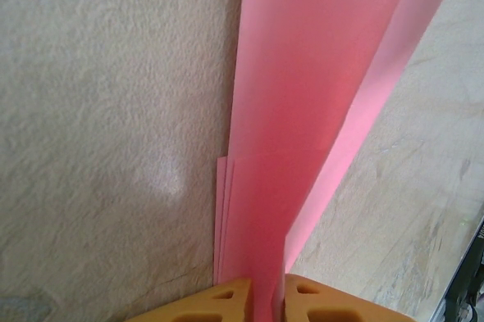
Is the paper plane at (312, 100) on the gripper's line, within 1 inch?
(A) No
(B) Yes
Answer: A
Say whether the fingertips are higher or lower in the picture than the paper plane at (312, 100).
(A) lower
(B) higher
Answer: A
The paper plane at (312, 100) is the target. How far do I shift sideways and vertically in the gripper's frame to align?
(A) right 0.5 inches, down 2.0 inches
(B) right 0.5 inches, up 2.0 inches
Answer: B
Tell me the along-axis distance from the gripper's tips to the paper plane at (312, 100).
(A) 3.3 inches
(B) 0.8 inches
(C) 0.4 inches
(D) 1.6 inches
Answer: B
